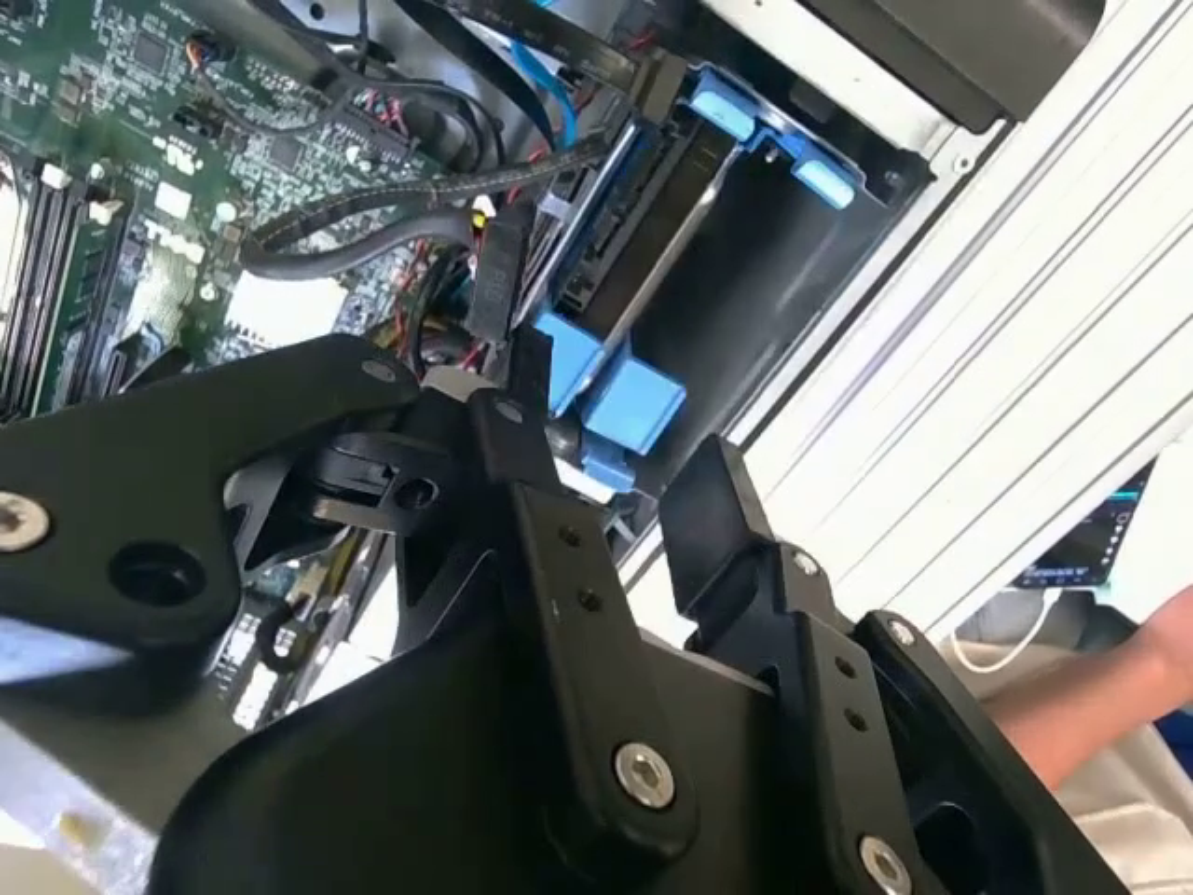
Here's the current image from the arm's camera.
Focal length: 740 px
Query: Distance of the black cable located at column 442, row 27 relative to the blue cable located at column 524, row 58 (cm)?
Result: 2.2 cm.
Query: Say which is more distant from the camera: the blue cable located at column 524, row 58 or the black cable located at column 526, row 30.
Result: The blue cable.
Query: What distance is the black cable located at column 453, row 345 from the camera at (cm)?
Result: 30.4 cm.
